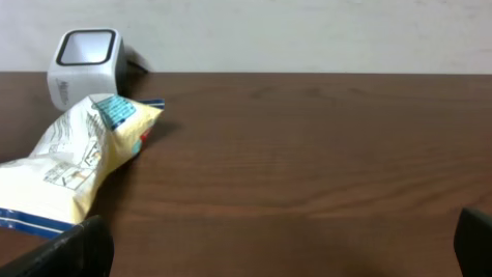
Q: how far ahead of the gripper tips is the white printed packet located at (30, 194) along its axis
Round it. Spell it out.
A: fourteen centimetres
Q: hmm, the white printed packet located at (30, 194)... left of my hand or right?
A: left
